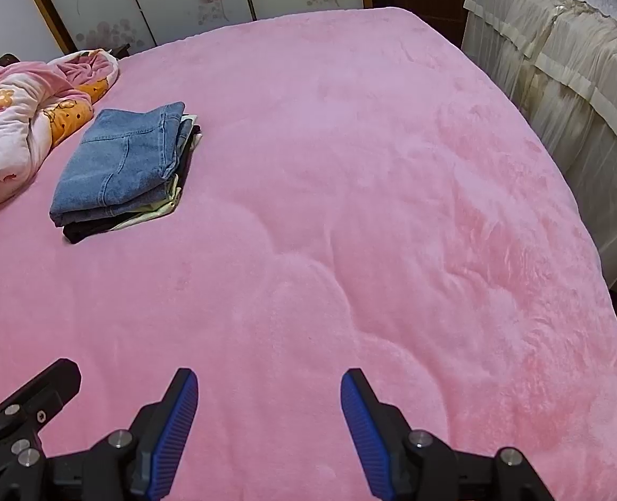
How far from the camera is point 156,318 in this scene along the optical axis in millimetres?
406

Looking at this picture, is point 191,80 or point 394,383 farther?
point 191,80

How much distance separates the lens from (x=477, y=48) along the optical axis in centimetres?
133.7

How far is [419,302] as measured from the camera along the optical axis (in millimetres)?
380

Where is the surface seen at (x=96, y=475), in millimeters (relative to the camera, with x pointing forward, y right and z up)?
(53, -51, -54)

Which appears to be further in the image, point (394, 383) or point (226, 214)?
point (226, 214)

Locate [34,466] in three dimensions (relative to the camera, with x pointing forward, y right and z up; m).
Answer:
(0.047, -0.069, -0.054)

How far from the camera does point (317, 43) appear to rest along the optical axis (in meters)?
0.908

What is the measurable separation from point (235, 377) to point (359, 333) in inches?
6.07

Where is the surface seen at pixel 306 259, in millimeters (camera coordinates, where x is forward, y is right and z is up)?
(436, -3, -12)

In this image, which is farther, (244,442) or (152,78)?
(152,78)

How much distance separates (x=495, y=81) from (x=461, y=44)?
49.4cm

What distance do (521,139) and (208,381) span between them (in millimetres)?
716

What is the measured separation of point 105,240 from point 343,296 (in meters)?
0.423

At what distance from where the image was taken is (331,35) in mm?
945

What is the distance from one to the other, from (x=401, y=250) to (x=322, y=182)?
171 millimetres

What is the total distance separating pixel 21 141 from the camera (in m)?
0.649

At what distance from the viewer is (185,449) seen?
11.99 inches

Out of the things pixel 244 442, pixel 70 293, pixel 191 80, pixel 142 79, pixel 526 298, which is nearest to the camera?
pixel 244 442

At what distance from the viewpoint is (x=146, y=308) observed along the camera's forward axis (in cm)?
41.5

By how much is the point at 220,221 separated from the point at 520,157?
56.4 cm

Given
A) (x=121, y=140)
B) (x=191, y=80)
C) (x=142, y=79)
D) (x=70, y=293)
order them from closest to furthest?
(x=70, y=293) < (x=121, y=140) < (x=191, y=80) < (x=142, y=79)

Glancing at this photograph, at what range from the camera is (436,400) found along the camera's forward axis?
1.027 ft
